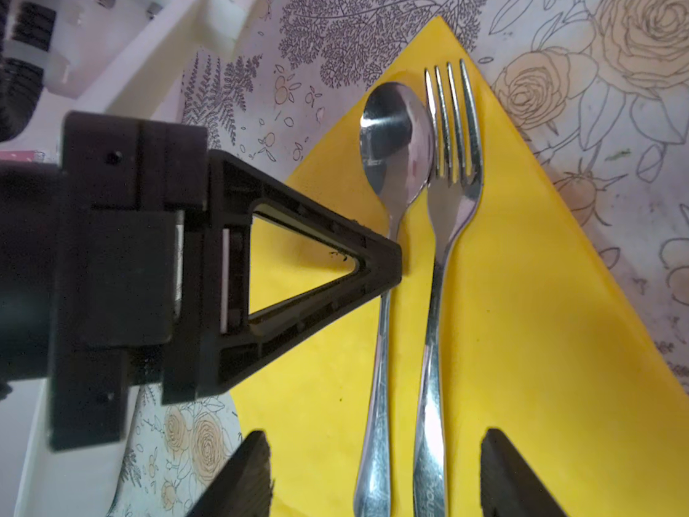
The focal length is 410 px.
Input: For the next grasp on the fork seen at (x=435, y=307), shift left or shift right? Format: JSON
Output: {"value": "right"}
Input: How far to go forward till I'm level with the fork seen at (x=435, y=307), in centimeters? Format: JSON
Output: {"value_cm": 6.0}
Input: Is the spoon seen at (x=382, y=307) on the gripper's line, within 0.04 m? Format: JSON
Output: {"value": true}
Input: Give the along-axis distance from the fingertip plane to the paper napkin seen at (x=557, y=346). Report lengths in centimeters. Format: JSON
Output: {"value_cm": 3.6}
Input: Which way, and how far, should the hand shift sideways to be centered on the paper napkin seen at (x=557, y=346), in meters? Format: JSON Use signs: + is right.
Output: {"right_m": 0.058}
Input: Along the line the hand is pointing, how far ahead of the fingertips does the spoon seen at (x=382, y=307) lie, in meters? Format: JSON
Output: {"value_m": 0.075}
